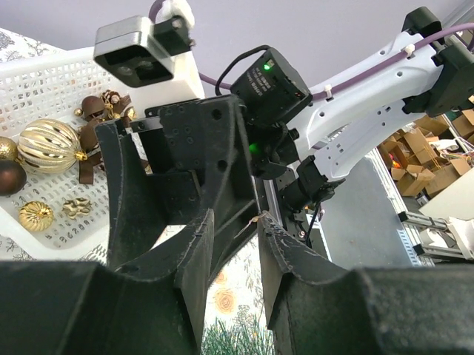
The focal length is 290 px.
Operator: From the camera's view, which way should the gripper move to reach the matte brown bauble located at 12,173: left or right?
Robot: left
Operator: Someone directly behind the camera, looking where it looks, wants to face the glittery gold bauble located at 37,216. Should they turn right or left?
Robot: left
